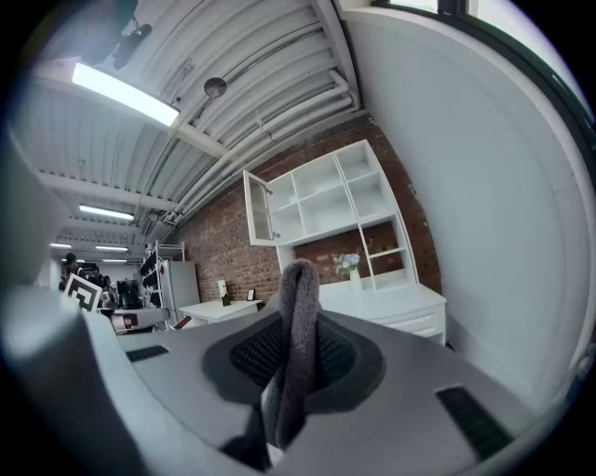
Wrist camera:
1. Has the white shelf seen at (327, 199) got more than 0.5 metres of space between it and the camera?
Yes
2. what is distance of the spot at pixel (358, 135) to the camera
Approximately 1.32 metres
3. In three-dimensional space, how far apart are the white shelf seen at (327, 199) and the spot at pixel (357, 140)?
Approximately 0.83 metres
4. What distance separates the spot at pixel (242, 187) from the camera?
Approximately 1.98 metres
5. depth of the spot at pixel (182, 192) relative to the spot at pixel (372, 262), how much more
Approximately 1.23 metres
